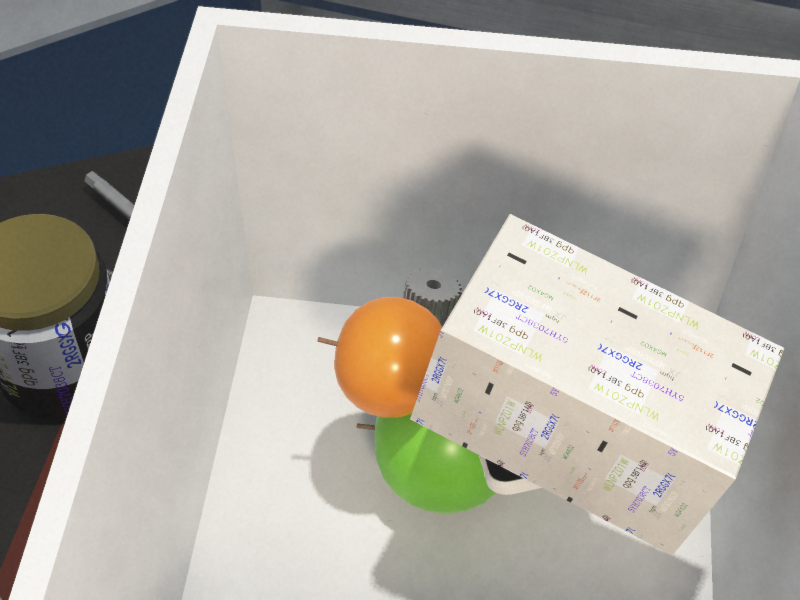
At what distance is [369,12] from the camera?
5.833 ft

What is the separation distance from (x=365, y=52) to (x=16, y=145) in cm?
134.7

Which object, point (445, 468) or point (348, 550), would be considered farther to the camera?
point (348, 550)

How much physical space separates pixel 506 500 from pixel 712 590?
11.9cm

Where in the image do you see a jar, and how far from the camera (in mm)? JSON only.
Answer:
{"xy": [46, 310], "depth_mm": 657}

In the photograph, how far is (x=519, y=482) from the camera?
581mm

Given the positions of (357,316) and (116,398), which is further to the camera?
(357,316)

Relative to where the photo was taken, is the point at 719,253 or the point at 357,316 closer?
the point at 357,316

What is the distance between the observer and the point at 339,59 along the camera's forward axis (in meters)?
0.622

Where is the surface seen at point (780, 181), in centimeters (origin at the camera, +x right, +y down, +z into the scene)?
(18.3, -5.7, 61.6)

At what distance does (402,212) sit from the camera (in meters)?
0.708

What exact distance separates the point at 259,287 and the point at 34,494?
0.179 metres

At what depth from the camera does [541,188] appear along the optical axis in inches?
26.73

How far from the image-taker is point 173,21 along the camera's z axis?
2010 millimetres

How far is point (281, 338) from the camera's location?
2.521 feet

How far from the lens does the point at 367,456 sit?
0.721 m

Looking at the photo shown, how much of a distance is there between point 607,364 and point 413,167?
20.4cm

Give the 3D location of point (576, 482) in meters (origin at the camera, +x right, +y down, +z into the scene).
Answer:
(0.076, 0.078, 0.548)
